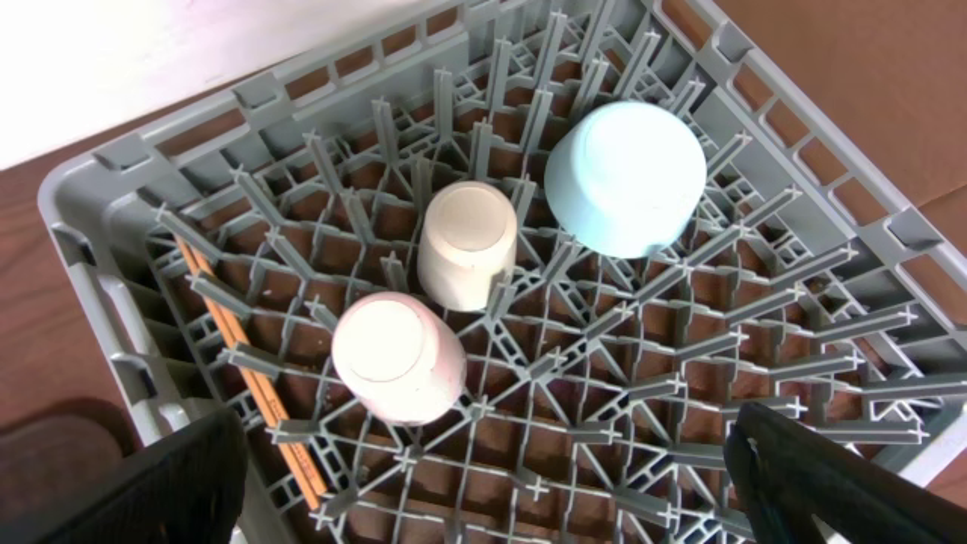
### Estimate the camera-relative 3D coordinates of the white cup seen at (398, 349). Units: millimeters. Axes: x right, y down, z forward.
(-42, 41, 252)

